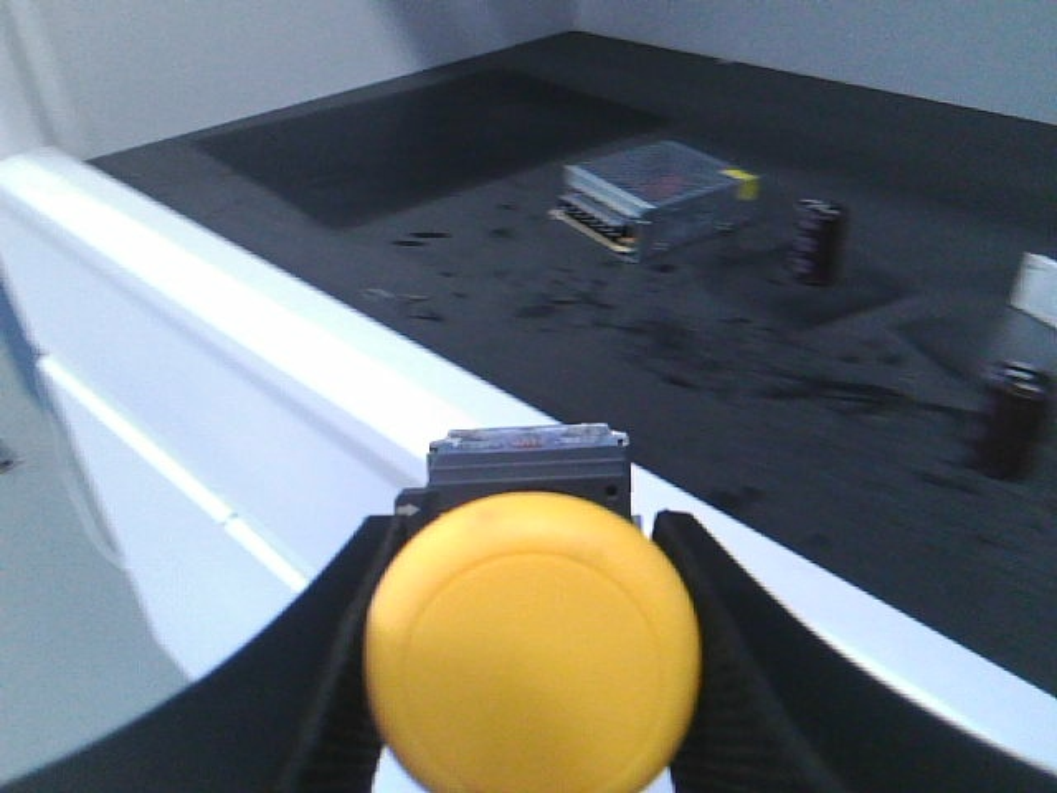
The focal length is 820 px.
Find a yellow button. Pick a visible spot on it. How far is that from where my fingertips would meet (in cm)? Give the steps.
Where the fingertips would meet: at (527, 575), depth ~ 12.0 cm
Yellow button: at (534, 648), depth ~ 8.9 cm
Ahead = object depth - fingertip depth = 8.9 - 12.0 = -3.1 cm
Right of the fingertips ~ 0.1 cm
Down from the fingertips ~ 0.0 cm
Straight-line distance = sqrt(ahead**2 + right**2 + down**2) = sqrt((-3.1)**2 + 0.1**2 + 0.0**2) = 3.1 cm
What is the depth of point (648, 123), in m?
0.854
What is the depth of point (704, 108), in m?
0.897
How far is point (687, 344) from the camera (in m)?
0.503
